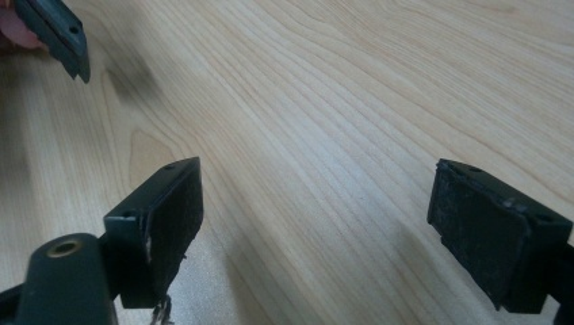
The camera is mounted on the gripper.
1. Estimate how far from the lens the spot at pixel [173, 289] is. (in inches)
4.3 inches
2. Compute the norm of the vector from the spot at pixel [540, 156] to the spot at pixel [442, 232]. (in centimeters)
7.4 centimeters
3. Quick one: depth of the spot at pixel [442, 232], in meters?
0.091 meters
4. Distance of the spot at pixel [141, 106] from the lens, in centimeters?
16.0 centimeters
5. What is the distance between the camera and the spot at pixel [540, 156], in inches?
4.9 inches
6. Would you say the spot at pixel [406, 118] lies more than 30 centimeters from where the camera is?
no
